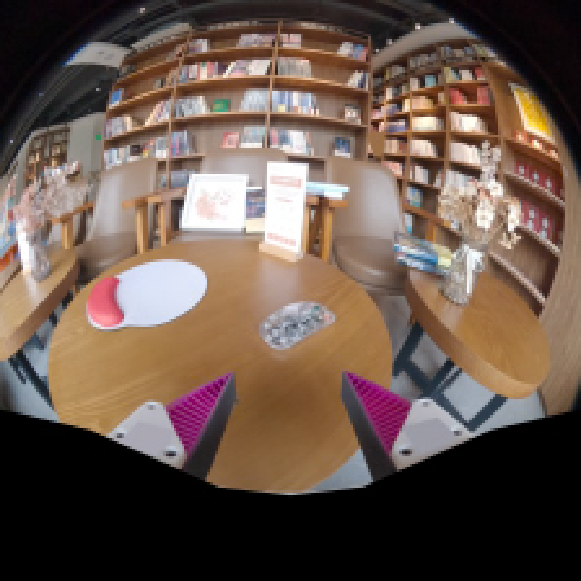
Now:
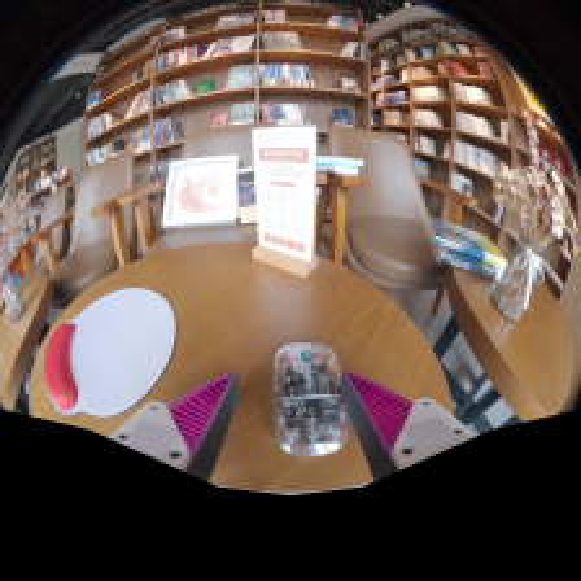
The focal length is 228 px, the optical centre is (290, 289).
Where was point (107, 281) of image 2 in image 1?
[144, 255]
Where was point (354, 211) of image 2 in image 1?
[340, 230]
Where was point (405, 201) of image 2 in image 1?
[388, 224]
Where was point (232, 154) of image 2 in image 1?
[243, 173]
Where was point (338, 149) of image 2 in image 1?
[332, 176]
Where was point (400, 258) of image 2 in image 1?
[374, 265]
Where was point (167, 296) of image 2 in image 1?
[198, 265]
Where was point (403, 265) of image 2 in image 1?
[375, 271]
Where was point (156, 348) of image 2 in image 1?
[193, 290]
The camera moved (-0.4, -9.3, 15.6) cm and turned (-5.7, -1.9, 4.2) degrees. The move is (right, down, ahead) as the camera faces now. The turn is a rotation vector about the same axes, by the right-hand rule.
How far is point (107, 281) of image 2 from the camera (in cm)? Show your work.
Match in image 1: (144, 255)
Lens distortion: too large to triangulate
Depth ~ 33.6 cm
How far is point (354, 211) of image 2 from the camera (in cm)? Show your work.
Match in image 1: (340, 230)
Lens distortion: too large to triangulate
Depth ~ 89.7 cm
